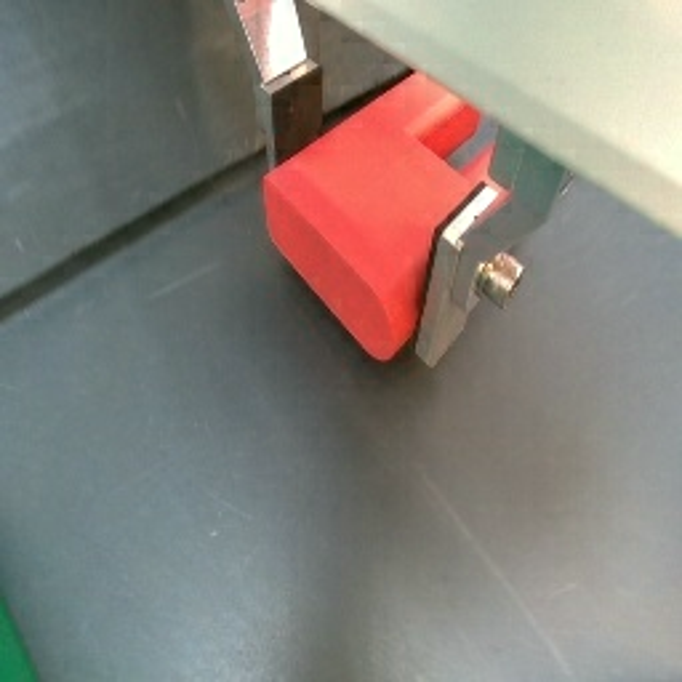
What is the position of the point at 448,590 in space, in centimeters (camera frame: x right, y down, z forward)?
(3.3, 5.3, 11.9)

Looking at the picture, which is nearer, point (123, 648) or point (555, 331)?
point (123, 648)

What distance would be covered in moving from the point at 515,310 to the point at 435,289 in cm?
6.2

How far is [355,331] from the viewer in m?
0.141

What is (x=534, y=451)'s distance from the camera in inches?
5.46

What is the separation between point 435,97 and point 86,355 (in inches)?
6.23

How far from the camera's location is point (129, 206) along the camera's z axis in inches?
6.53

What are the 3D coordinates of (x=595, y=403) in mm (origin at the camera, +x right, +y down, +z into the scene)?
(94, 16, 147)

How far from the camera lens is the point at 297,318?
0.159 m

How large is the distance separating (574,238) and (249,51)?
0.147 m

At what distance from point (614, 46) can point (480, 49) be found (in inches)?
0.71

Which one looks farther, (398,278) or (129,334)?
(129,334)

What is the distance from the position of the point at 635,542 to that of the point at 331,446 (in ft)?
0.315

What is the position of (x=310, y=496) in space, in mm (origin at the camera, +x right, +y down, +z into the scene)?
(-7, 36, 130)

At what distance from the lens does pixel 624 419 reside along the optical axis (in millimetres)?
145

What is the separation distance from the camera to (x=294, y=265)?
0.155 m

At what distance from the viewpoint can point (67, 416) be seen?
0.138 metres

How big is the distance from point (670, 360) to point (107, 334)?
8.29 inches

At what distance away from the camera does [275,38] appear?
140 mm

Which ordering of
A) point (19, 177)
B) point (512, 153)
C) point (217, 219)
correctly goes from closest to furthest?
point (512, 153)
point (19, 177)
point (217, 219)

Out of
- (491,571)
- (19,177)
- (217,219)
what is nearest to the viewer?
(491,571)

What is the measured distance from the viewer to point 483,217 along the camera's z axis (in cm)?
10.9
